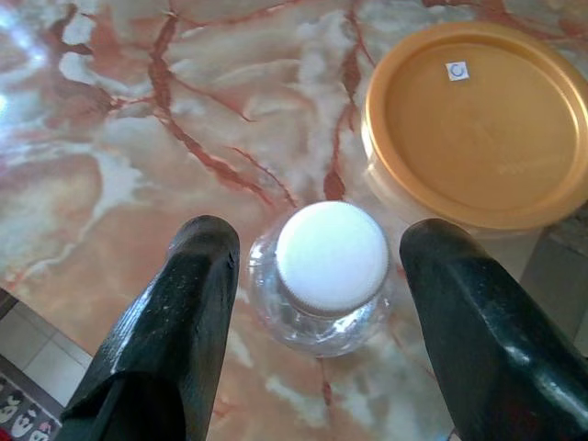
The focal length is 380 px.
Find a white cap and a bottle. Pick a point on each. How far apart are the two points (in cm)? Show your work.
White cap: pixel (332, 252), depth ≈ 8.7 cm
Bottle: pixel (322, 277), depth ≈ 8.5 cm
Offset across the image ≈ 0.6 cm
Depth offset = 8.7 - 8.5 = 0.2 cm
Distance = √(offset across the image² + depth offset²) = √(0.6² + 0.2²) = 0.6 cm
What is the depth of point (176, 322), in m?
0.061
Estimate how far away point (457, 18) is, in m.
0.279
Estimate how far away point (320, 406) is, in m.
0.195
